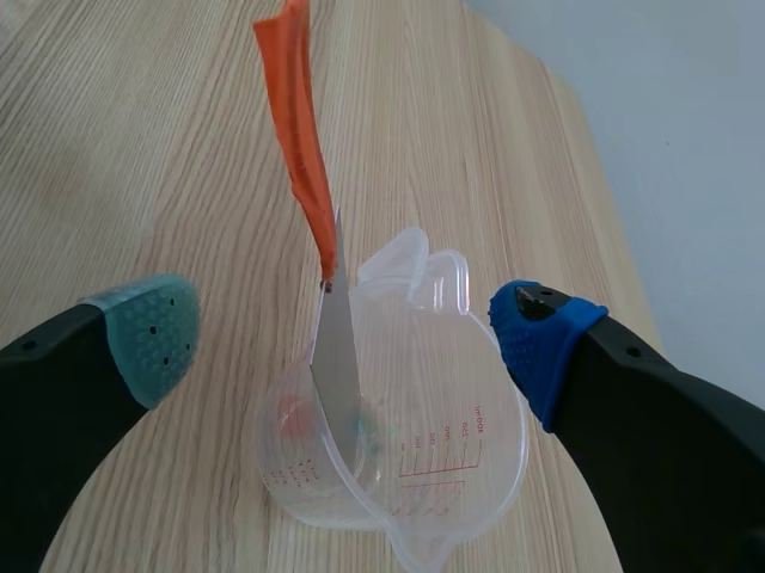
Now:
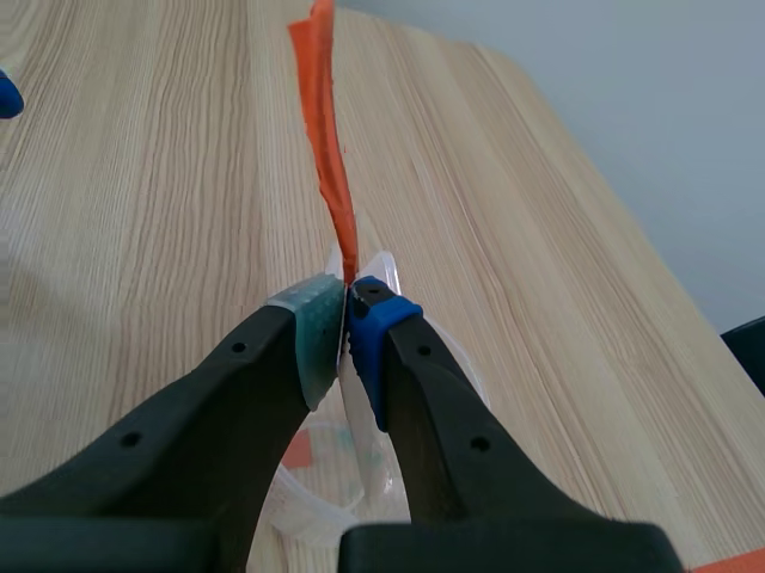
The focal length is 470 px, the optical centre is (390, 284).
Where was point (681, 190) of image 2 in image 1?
[682, 269]
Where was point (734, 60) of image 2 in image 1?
out of view
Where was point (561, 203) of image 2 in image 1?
[584, 247]
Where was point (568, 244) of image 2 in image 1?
[582, 288]
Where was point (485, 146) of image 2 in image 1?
[532, 168]
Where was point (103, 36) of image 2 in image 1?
out of view
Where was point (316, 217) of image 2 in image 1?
[366, 185]
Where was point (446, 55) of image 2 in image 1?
[516, 64]
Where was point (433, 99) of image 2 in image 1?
[495, 104]
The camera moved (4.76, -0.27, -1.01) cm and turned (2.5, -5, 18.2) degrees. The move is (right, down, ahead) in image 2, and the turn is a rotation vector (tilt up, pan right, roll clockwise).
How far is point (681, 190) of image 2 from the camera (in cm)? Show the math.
Same point in image 1: (682, 269)
Lens distortion: small
With the camera's turn undone = (682, 269) rotated by (-2.5, 5, -18.2) degrees = (722, 187)
Shift in x = 722 - 681 = 41 px
Pixels from centre = 722 - 390 = 332 px
Depth = (focal length · move right - pixels from centre · move ahead) / shift = (470 · 4.76 - 332 · (-1.01)) / 41 = (2237.2 - (-335.32)) / 41 = 2572.52 / 41 = 62.7 cm
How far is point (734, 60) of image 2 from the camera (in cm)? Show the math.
Same point in image 1: out of view, so can't triangulate
Depth ≈ 54.1 cm
